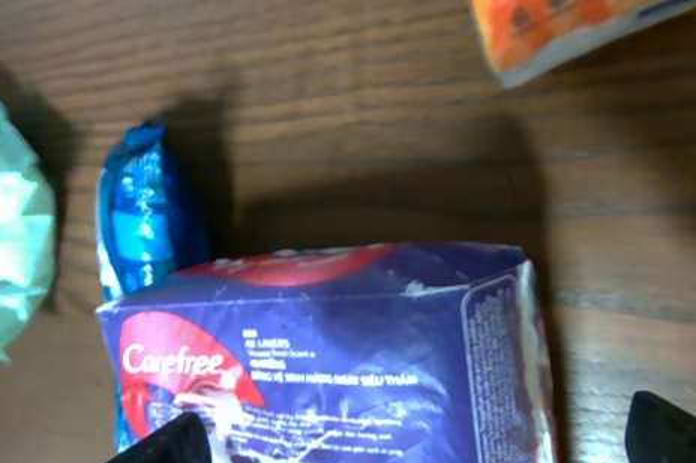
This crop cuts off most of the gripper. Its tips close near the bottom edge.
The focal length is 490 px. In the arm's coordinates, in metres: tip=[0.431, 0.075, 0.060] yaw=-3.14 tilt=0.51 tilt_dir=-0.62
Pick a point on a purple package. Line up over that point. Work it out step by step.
Purple package: at (353, 358)
Spot straight below the gripper: (436, 410)
Offset right in the picture ≈ -0.020 m
Offset up in the picture ≈ 0.010 m
Picture right, in the arm's axes = (cos(yaw), sin(yaw)) = (cos(-3.14), sin(-3.14)) = (-1.000, -0.002)
Picture up, in the arm's axes = (-sin(yaw), cos(yaw)) = (0.002, -1.000)
Move = offset right × picture right + offset up × picture up = -0.020 × (-1.000, -0.002) + 0.010 × (0.002, -1.000) = (0.020, -0.010) m
Target = tip + move = (0.431, 0.075) + (0.020, -0.010) = (0.451, 0.065) m
Distance to move = √(0.020² + (-0.010)²) = 0.022 m
Lined up before moving (within 0.02 m)? 0.022 ≥ 0.02, so no
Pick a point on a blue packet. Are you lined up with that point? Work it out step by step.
Blue packet: at (153, 234)
Spot straight below the gripper: (436, 410)
Offset right in the picture ≈ -0.115 m
Offset up in the picture ≈ 0.035 m
Picture right, in the arm's axes = (cos(yaw), sin(yaw)) = (cos(-3.14), sin(-3.14)) = (-1.000, -0.002)
Picture up, in the arm's axes = (-sin(yaw), cos(yaw)) = (0.002, -1.000)
Move = offset right × picture right + offset up × picture up = -0.115 × (-1.000, -0.002) + 0.035 × (0.002, -1.000) = (0.115, -0.035) m
Target = tip + move = (0.431, 0.075) + (0.115, -0.035) = (0.546, 0.040) m
Distance to move = √(0.115² + (-0.035)²) = 0.120 m
Lined up (within 0.02 m)? 0.120 ≥ 0.02, so no
